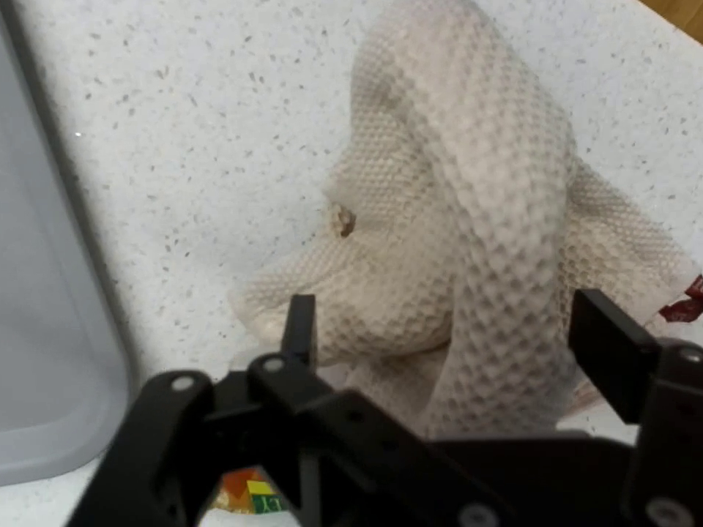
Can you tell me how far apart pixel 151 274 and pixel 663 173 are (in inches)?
9.08

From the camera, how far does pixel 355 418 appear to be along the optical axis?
0.298 feet

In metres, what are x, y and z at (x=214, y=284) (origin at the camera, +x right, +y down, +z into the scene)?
(-0.062, 0.009, 0.241)

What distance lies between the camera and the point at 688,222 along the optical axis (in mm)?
247

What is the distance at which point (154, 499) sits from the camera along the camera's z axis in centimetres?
7.9

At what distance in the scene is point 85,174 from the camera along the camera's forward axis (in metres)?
0.218

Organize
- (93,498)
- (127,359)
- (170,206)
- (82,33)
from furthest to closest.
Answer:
(127,359)
(170,206)
(82,33)
(93,498)

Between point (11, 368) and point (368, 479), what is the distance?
0.232m

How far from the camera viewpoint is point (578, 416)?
285mm

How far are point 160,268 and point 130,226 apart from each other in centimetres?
2.2

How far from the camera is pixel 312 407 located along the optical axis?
3.75 inches

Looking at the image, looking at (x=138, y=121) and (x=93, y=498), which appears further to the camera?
(x=138, y=121)

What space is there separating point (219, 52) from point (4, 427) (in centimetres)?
20.6

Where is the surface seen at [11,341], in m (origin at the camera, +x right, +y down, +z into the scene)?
(-0.154, 0.035, 0.241)

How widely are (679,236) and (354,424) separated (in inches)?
8.82

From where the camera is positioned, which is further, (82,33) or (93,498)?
(82,33)

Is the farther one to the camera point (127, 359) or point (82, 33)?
point (127, 359)

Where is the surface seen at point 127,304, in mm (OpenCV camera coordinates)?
(-101, 18, 241)

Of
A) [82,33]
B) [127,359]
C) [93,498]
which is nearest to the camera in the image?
[93,498]

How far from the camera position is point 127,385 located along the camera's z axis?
9.42 inches

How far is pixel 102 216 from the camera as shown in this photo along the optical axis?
0.225 m

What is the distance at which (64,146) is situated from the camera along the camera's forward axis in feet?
0.698

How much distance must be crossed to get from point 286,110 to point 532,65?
0.331 feet
